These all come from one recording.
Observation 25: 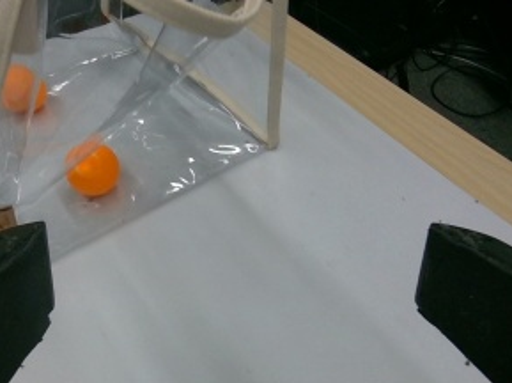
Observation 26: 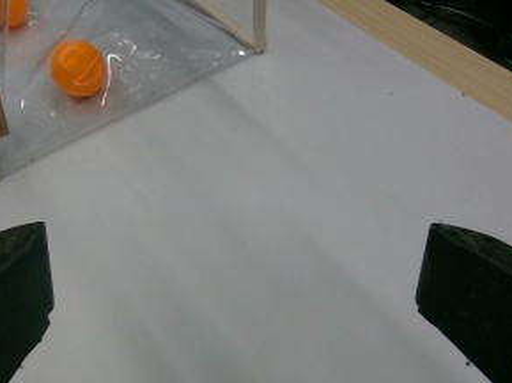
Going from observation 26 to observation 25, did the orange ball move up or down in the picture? down
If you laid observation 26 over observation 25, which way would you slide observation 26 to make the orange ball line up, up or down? down
